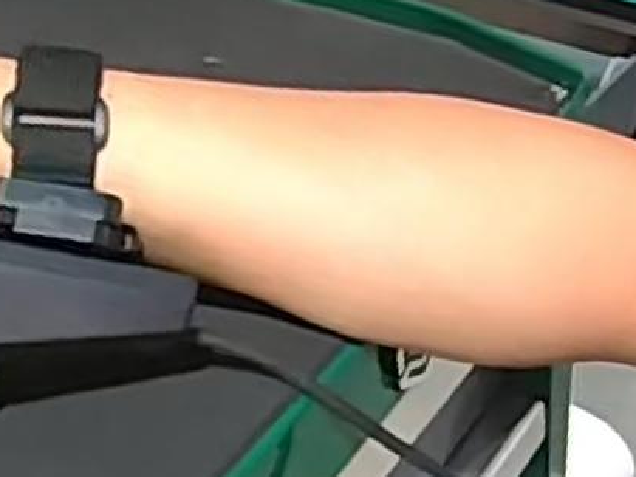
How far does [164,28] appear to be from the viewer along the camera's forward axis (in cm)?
60.9

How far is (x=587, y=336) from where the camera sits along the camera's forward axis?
1.198ft

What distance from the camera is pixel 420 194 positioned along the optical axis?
35.2 cm

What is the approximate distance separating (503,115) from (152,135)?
0.109 m

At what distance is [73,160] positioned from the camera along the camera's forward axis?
35.1 centimetres

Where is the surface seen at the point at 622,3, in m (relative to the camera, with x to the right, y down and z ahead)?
(0.223, -0.172, 0.839)

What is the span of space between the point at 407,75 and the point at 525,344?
0.198 metres

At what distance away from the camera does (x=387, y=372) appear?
1.321 feet

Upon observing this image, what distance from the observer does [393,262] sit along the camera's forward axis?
1.161 ft

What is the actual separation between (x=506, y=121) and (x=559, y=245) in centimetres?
4.8

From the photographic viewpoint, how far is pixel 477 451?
0.536m

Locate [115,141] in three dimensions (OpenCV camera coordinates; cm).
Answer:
(-5.6, -2.7, 35.4)

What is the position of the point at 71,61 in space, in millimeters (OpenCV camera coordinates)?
(-71, -52, 368)

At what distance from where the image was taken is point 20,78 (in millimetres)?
357

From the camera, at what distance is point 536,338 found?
0.367 metres

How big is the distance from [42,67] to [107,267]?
0.220ft
